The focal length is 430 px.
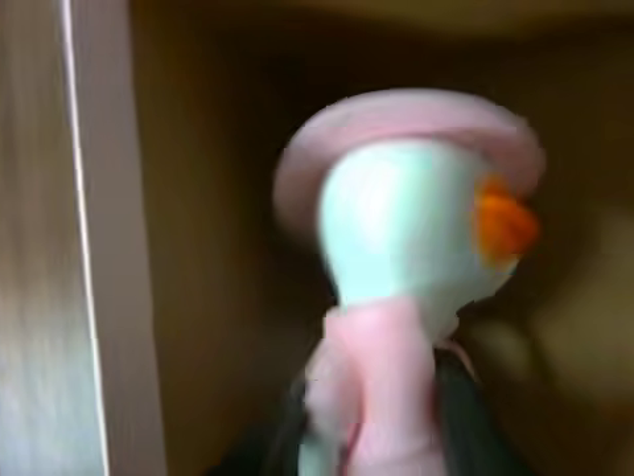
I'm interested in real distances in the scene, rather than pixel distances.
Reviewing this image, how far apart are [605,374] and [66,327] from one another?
25.3 centimetres

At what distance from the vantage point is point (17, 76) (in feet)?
0.818

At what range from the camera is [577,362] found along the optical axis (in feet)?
0.450

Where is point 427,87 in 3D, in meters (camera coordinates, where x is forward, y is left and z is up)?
(0.155, -0.041, 0.055)

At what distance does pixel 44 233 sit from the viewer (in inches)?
9.61

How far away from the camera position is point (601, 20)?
127mm

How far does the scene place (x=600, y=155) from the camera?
0.435 feet

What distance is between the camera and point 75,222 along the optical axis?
23.5cm

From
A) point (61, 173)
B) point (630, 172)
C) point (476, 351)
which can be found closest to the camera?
point (630, 172)

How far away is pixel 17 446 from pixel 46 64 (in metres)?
0.218

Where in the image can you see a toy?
(414,213)

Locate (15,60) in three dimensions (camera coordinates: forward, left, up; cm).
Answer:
(25.0, 17.0, 10.0)

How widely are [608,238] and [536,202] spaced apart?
0.025 meters

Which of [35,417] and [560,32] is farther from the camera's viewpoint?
[35,417]

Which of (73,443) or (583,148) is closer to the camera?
(583,148)

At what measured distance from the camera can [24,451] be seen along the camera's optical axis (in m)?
0.257

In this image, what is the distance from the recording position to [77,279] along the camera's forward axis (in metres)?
0.234

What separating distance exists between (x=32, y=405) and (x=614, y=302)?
0.295m
